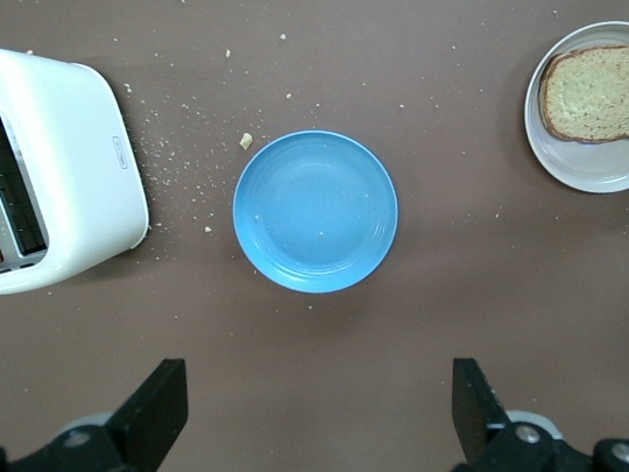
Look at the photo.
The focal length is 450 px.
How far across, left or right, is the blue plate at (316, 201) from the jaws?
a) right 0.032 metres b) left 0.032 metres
b
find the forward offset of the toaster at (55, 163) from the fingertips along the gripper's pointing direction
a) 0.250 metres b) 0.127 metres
a
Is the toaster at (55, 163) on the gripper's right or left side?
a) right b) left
b
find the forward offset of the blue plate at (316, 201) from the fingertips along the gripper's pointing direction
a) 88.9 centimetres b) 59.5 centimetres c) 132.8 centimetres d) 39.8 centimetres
d
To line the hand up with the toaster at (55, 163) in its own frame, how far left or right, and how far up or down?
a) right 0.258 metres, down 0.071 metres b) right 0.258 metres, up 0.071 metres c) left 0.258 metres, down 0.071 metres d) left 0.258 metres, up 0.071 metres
d
